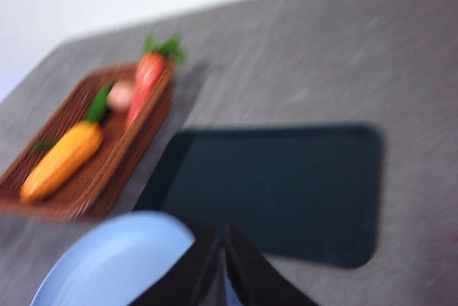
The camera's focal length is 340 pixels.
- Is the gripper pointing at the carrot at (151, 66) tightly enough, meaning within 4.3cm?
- No
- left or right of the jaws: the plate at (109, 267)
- Left!
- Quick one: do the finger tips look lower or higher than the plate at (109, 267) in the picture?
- In the picture, the finger tips appear higher than the plate at (109, 267).
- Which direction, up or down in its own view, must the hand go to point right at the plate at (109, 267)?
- Down, in the camera frame.
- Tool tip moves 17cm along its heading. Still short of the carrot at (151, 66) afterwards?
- Yes
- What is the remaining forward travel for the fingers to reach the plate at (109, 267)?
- 20.6cm in the pointing direction.
